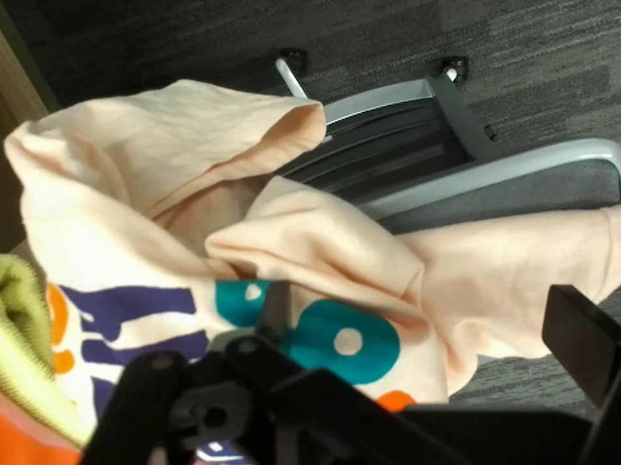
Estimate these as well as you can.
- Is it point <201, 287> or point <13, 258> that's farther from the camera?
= point <13, 258>
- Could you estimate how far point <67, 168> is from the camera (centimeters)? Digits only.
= 17
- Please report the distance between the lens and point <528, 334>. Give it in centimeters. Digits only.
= 18
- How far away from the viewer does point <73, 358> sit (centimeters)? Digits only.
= 17
